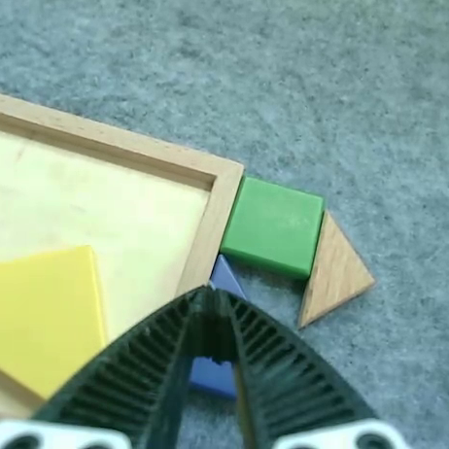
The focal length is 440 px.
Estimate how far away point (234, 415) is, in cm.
15.0
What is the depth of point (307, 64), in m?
0.22
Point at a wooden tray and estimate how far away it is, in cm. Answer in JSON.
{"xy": [229, 191], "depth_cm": 17.8}
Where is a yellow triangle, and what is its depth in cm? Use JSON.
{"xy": [27, 307], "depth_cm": 15.0}
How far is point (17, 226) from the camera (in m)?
0.17
